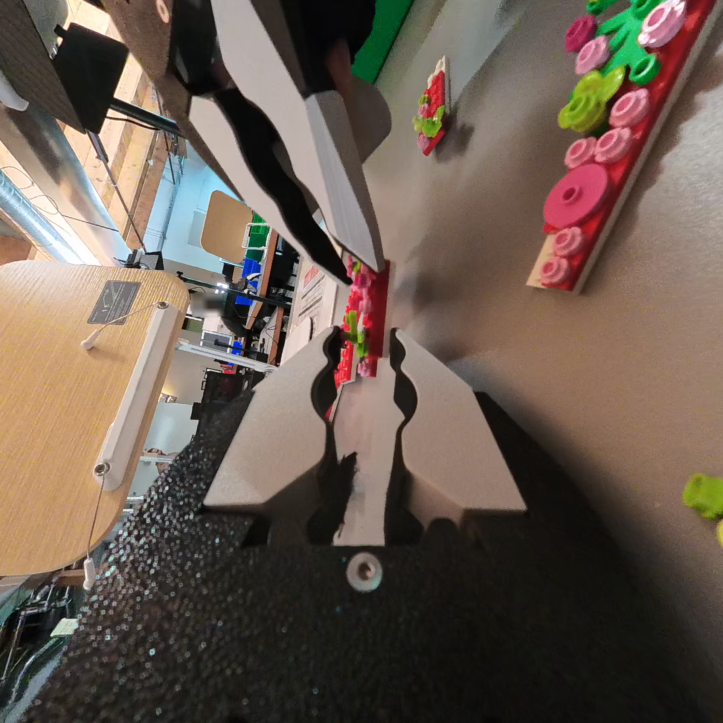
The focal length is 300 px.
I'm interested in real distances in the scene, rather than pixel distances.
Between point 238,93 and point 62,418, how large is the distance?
35.1cm

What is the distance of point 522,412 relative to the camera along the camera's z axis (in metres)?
0.10

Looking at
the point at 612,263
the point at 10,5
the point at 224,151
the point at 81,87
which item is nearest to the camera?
the point at 612,263

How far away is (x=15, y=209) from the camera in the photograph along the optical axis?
2.52m

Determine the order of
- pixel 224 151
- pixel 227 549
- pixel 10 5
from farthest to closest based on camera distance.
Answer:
1. pixel 10 5
2. pixel 224 151
3. pixel 227 549

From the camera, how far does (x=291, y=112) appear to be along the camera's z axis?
10.4 centimetres

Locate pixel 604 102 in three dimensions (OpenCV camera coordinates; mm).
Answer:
(62, -66, 78)

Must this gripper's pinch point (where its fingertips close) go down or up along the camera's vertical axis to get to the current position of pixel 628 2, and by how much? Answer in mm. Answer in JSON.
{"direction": "up", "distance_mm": 91}

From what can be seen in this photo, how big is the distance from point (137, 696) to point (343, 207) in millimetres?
134

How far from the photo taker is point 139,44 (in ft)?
0.40

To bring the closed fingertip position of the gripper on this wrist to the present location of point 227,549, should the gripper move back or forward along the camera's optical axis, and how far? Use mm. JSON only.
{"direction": "back", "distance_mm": 96}

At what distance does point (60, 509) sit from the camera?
26.9cm

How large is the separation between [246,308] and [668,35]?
238.0 centimetres

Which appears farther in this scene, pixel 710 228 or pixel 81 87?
pixel 81 87

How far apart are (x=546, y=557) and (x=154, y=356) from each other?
1.292ft

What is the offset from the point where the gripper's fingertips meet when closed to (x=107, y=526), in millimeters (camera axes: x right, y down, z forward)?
(-225, 161, 116)

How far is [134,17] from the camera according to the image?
0.12 m

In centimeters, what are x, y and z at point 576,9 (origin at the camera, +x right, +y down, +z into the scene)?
(7.5, -12.4, 10.7)

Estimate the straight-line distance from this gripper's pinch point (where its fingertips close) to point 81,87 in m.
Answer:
0.61

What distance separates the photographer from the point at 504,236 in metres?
0.12

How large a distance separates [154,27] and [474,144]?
0.445 ft

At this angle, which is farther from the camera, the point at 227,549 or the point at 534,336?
the point at 534,336

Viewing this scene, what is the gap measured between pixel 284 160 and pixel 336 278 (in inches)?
2.33

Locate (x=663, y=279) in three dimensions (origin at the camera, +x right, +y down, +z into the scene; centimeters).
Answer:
(7.0, -1.9, 7.0)

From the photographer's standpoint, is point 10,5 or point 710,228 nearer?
point 710,228

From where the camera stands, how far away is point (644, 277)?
0.07 metres

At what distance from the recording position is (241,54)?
101 millimetres
